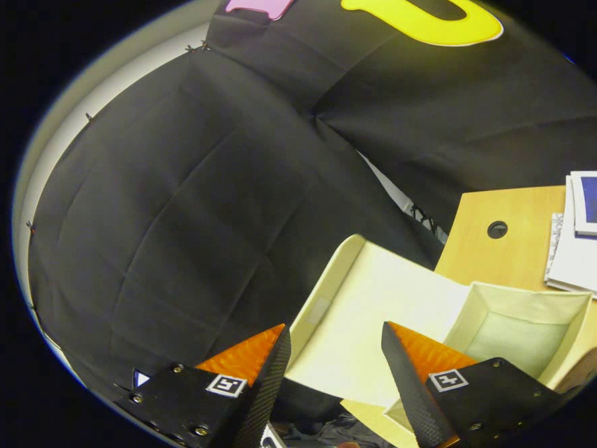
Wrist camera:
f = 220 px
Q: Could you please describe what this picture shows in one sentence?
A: A two-fingered gripper with orange pads points towards an open cream box beside a light wooden surface, with black cloth hung behind.
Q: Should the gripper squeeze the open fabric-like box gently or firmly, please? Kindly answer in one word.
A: Gently
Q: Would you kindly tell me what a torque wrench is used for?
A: Tightening bolts to a set torque
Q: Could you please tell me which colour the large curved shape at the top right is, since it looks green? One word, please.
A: Yellow
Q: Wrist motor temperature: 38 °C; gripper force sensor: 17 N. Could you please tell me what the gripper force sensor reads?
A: The gripper force sensor reads 17 N.
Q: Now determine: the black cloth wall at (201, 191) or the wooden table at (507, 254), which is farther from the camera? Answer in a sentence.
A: I think the black cloth wall.
